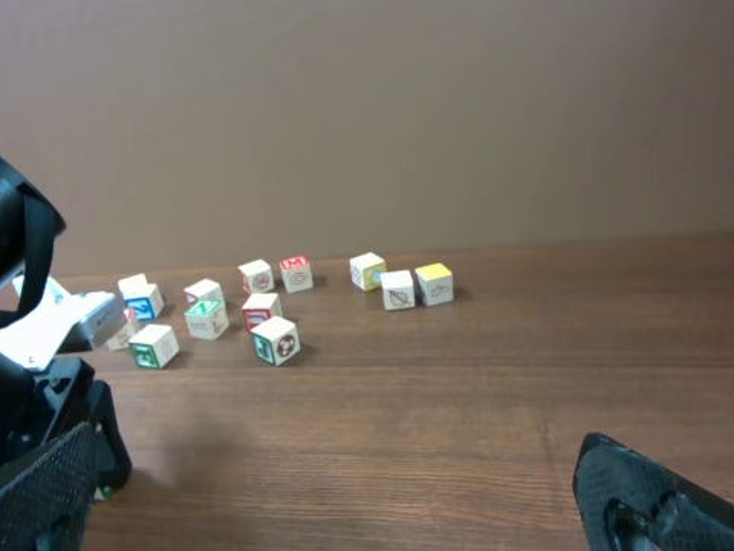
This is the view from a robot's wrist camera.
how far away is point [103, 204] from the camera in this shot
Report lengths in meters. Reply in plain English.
The camera is separated from point [103, 204] by 0.638 m.
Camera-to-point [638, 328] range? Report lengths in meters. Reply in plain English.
Seen from the camera, point [638, 328] lies at a depth of 0.442 m.
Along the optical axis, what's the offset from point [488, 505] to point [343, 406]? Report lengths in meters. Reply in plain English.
In this image, point [343, 406] is behind point [488, 505] by roughly 0.090 m.
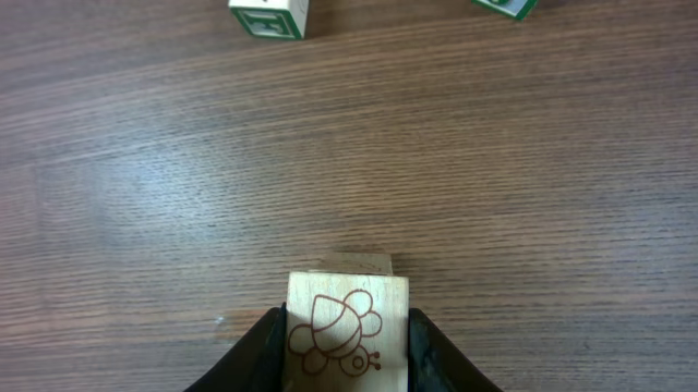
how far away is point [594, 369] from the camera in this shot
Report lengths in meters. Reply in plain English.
The camera is separated from point [594, 369] by 0.168 m.
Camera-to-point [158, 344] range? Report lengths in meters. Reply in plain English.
Seen from the camera, point [158, 344] lies at a depth of 0.191 m.
